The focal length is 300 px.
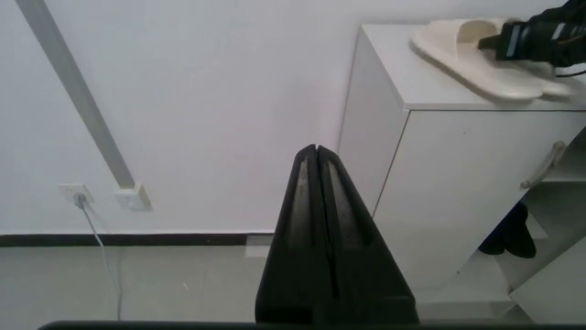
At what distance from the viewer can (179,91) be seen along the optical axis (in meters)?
0.667

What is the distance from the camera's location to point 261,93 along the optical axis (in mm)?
680

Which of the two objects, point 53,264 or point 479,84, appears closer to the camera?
point 479,84

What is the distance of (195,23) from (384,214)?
1.652 ft

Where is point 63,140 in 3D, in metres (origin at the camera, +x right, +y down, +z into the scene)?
(-0.572, -0.072, 0.745)

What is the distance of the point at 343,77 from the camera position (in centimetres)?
65.7

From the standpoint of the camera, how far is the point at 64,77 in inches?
24.33

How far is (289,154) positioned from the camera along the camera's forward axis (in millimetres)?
803

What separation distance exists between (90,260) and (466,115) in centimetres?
119.3

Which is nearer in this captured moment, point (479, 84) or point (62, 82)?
point (479, 84)

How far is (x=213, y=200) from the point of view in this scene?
92.6 centimetres

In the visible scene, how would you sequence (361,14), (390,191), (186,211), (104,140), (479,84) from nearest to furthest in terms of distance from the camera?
(479,84)
(390,191)
(361,14)
(104,140)
(186,211)

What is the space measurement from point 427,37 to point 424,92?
0.417 feet

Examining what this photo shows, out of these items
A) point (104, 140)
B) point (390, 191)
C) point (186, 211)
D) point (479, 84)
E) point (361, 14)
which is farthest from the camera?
point (186, 211)

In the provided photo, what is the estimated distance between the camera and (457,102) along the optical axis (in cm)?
36.4

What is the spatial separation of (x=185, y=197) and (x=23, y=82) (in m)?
0.467

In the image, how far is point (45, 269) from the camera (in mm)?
1000

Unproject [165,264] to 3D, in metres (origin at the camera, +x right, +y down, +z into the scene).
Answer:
(-0.434, 0.332, 1.032)

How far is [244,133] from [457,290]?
78.4 centimetres

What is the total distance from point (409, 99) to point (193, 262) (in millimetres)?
929

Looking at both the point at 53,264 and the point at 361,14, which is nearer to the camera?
the point at 361,14

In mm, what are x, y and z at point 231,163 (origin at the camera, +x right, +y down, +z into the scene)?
(-162, -15, 822)

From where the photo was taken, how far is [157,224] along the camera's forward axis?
100.1 centimetres
